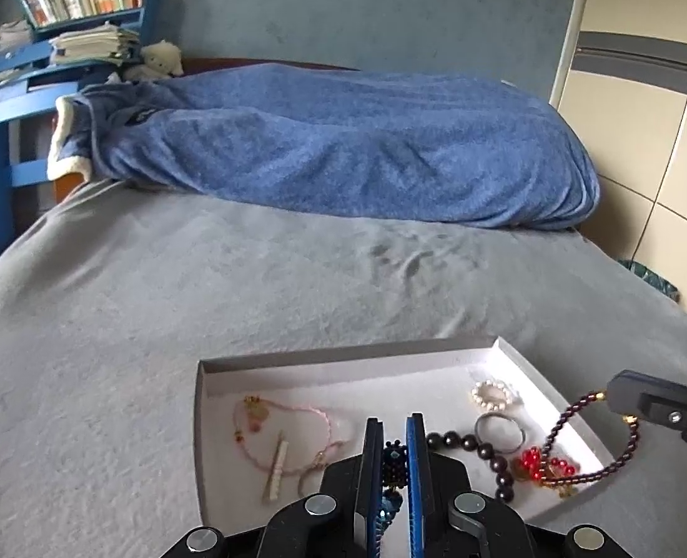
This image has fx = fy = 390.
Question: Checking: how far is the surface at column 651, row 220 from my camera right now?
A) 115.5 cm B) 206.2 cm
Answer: A) 115.5 cm

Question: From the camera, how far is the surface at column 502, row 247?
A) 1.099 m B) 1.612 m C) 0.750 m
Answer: C) 0.750 m

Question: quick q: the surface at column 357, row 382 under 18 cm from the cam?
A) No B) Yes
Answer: A) No

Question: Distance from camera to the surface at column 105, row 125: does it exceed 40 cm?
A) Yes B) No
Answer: A) Yes

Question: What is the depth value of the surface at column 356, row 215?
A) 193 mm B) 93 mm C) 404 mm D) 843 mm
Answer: D) 843 mm

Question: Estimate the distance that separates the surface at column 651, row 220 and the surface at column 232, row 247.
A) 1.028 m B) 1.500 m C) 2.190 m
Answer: B) 1.500 m

